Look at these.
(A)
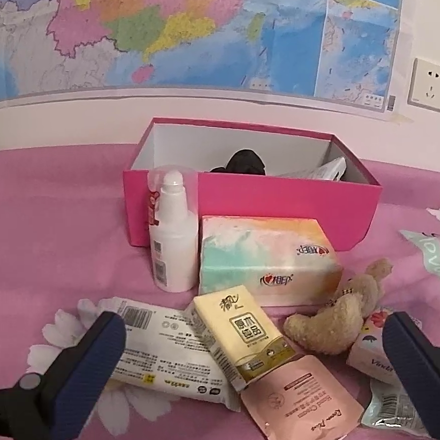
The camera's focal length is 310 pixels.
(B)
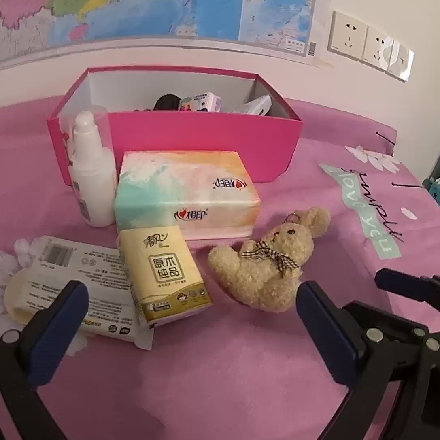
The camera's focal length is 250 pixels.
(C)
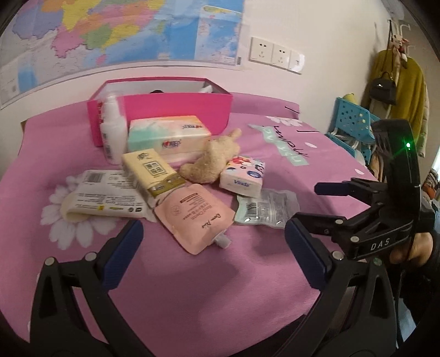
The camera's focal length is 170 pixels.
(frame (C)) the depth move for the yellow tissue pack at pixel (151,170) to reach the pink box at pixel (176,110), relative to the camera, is farther
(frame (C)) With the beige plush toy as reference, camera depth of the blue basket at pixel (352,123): farther.
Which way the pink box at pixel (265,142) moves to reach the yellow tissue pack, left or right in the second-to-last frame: left.
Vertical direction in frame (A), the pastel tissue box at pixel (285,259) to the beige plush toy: down.
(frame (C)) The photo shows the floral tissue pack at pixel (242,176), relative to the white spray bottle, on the right.
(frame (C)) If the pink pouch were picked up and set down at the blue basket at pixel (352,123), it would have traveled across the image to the right.
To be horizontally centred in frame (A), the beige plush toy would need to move left.
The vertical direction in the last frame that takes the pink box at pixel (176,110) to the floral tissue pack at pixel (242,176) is down.
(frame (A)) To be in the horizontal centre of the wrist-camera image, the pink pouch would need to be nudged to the left.
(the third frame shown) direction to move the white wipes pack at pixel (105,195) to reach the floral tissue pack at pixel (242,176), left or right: right
